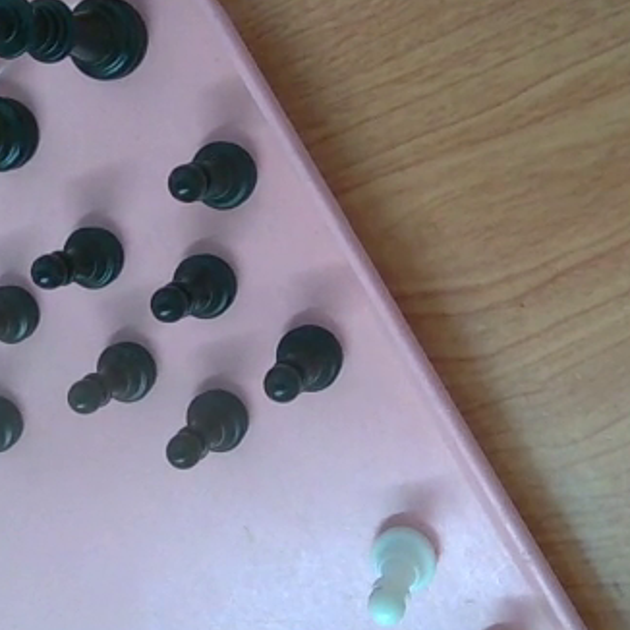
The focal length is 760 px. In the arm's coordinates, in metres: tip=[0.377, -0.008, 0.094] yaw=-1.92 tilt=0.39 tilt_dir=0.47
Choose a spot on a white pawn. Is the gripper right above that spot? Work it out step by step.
White pawn: at (404, 557)
Where the gripper would land: (451, 336)
Gap right in the picture ~ -0.008 m
Gap up in the picture ~ -0.052 m
Picture right, in the arm's axes = (cos(yaw), sin(yaw)) = (cos(-1.92), sin(-1.92)) = (-0.342, -0.940)
Picture up, in the arm's axes = (-sin(yaw), cos(yaw)) = (0.940, -0.342)
Move = gap right * picture right + gap up * picture up = -0.008 * (-0.342, -0.940) + (-0.052) * (0.940, -0.342) = (-0.046, 0.025) m
Target = tip + move = (0.377, -0.008) + (-0.046, 0.025) = (0.331, 0.017) m
Distance to move = sqrt((-0.046)**2 + 0.025**2) = 0.052 m
Lined up (within 0.02 m)? 0.052 >= 0.02, so no
